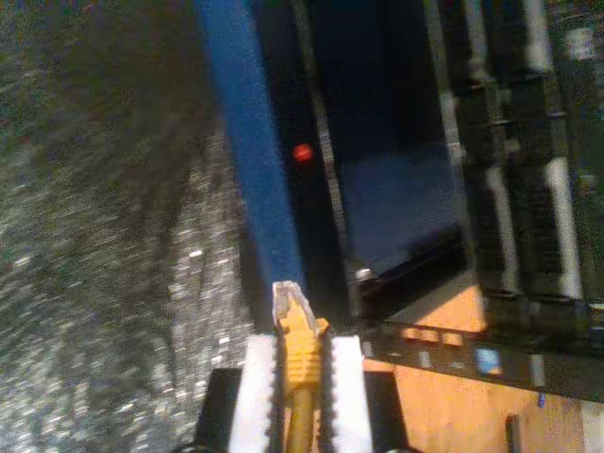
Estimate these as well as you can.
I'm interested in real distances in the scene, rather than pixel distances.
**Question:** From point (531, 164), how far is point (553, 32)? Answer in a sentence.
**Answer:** A string stretched from point (531, 164) to point (553, 32) would measure 6.3 centimetres.

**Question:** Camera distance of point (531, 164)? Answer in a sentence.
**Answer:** The estimated depth of point (531, 164) from the camera is 29.1 centimetres.

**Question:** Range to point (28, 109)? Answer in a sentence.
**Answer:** The estimated depth of point (28, 109) from the camera is 23.5 centimetres.

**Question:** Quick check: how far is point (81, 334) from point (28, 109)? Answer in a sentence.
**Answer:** A string stretched from point (81, 334) to point (28, 109) would measure 9.7 centimetres.

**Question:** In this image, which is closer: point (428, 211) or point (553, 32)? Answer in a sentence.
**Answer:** Checking point (428, 211) against point (553, 32), the one with less depth is point (553, 32).

